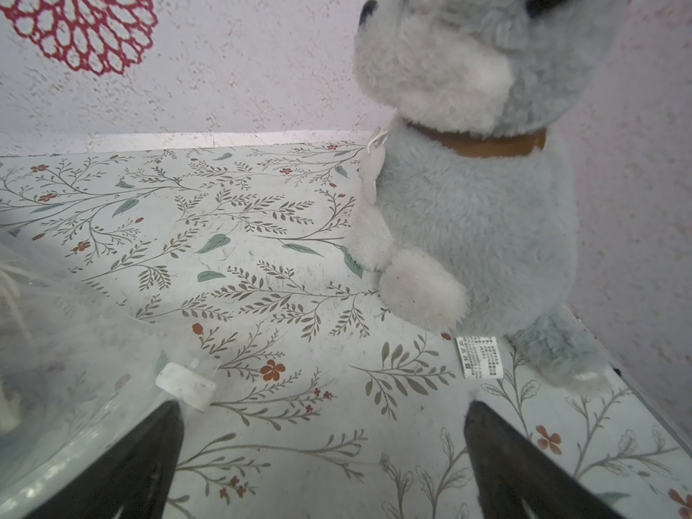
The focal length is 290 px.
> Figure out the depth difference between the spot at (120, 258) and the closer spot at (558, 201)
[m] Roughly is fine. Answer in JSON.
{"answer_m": 0.08}
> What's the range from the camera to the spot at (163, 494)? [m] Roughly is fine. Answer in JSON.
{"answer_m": 0.08}
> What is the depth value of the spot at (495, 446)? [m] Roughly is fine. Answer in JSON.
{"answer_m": 0.08}
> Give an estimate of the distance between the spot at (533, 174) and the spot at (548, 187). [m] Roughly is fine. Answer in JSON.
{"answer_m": 0.01}
